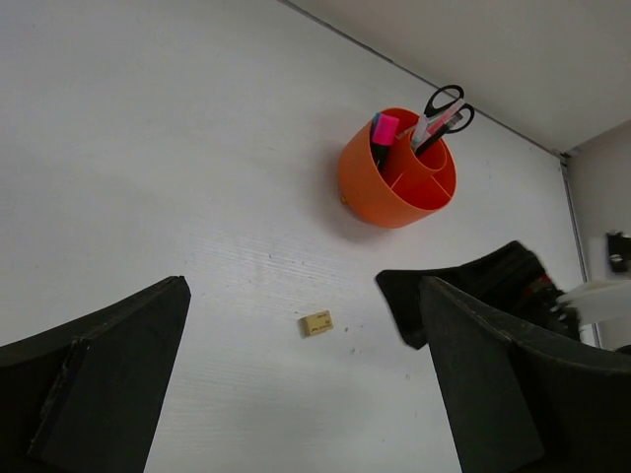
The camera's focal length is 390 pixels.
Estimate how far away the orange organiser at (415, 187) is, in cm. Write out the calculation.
Physical size ≈ 16.0 cm
Edge pixels: (339, 166), (454, 191)
Size in pixels = sqrt((454 - 339)^2 + (191 - 166)^2) = 118 px
Depth = focal length * physical size / size in pixels = 390 * 16.0 / 118 = 52.9 cm
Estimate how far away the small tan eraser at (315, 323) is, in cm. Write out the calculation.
Physical size ≈ 3.5 cm
Edge pixels: (304, 328), (331, 318)
Size in pixels = sqrt((331 - 304)^2 + (328 - 318)^2) = 29 px
Depth = focal length * physical size / size in pixels = 390 * 3.5 / 29 = 47.1 cm
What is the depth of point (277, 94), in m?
0.540
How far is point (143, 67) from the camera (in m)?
0.453
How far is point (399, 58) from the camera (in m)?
0.708
